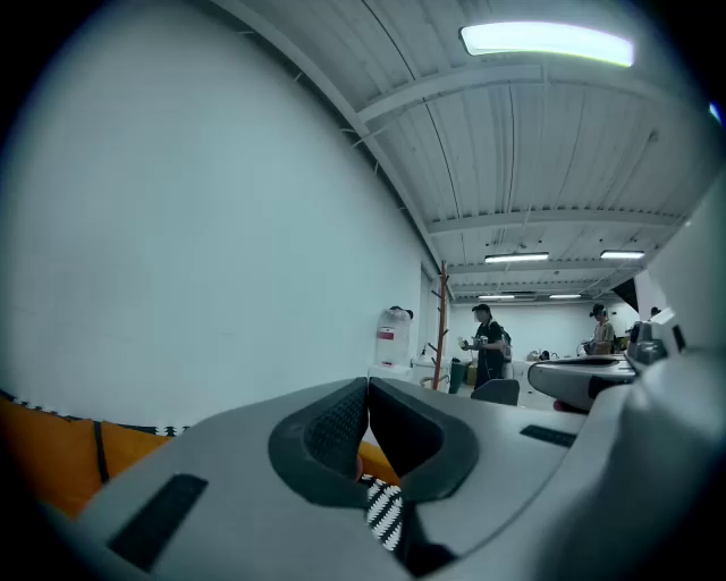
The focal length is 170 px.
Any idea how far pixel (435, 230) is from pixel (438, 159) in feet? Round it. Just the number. 4
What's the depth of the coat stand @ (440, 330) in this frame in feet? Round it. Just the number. 4
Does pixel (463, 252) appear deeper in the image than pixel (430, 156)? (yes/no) yes
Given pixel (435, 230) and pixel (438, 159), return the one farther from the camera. pixel (435, 230)
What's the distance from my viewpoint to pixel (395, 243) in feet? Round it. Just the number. 7
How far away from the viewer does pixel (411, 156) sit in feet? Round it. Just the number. 5
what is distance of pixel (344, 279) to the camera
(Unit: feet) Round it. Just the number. 4
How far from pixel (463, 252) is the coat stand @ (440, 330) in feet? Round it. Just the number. 10
